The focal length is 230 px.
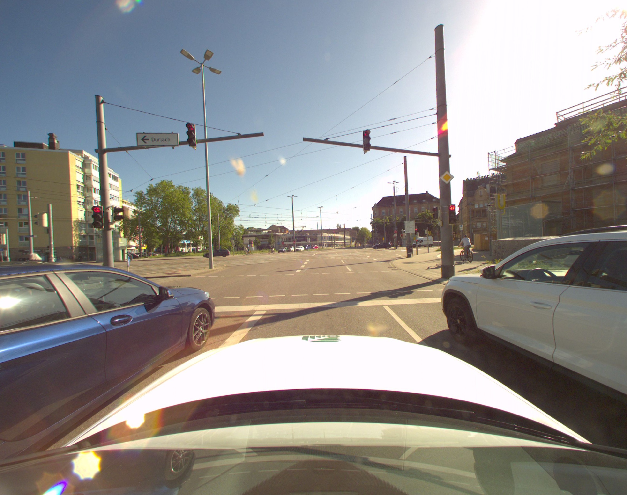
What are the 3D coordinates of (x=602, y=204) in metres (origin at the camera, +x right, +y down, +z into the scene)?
(25.43, -3.63, 20.96)

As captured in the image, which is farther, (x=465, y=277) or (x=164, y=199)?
(x=164, y=199)

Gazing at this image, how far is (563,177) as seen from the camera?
24384mm

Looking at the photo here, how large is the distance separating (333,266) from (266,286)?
8918 millimetres

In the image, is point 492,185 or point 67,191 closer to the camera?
point 492,185

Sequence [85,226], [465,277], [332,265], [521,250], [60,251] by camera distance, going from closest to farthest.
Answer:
[521,250] → [465,277] → [332,265] → [60,251] → [85,226]

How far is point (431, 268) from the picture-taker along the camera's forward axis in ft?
45.0

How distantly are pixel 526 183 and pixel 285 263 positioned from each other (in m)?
29.0

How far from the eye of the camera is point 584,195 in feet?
75.6

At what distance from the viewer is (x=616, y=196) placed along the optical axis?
817 inches

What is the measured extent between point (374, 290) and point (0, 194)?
74930mm

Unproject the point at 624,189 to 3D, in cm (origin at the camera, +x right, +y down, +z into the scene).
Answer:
(2678, -488, 2049)

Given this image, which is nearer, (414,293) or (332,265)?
(414,293)

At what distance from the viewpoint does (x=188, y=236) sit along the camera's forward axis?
6429cm

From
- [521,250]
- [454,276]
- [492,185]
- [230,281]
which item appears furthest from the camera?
[492,185]

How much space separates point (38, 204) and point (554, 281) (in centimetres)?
7411

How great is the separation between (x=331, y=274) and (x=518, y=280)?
33.2 feet

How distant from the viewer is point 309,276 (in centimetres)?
1219

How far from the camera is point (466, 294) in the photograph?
337 centimetres

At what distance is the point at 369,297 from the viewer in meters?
6.97

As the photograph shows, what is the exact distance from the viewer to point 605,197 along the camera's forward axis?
21489 millimetres

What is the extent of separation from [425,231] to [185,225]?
58.0 m

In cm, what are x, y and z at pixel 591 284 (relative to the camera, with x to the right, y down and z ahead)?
(225, 31, 193)
